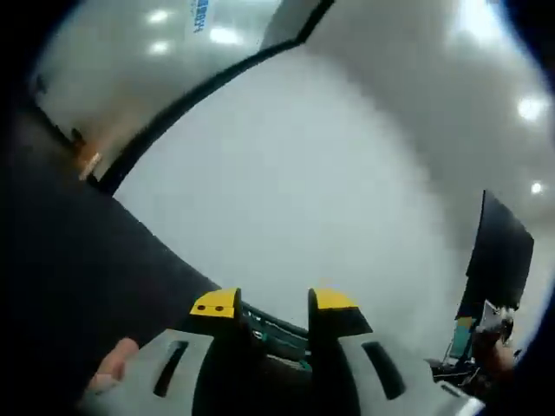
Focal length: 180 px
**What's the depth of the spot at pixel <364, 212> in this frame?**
893 millimetres

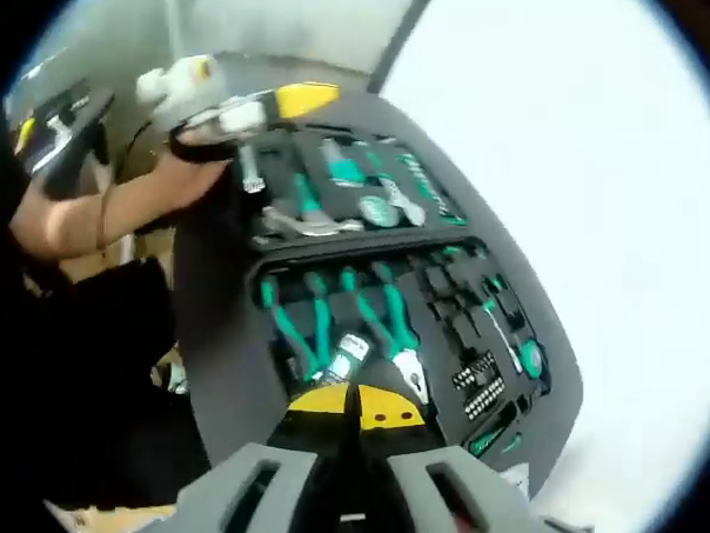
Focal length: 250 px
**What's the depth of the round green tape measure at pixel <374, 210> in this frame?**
314 millimetres

